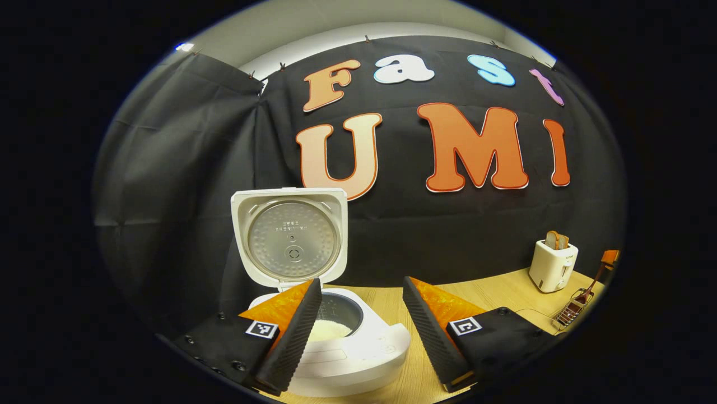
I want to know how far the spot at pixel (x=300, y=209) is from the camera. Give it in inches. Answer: 14 inches.
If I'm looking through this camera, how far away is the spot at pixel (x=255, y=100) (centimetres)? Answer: 77 centimetres.
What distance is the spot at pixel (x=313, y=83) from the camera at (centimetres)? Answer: 63 centimetres.
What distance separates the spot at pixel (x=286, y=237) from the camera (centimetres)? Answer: 35 centimetres.
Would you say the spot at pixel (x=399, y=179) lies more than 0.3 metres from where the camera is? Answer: Yes.
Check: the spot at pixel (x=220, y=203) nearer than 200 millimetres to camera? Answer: No.
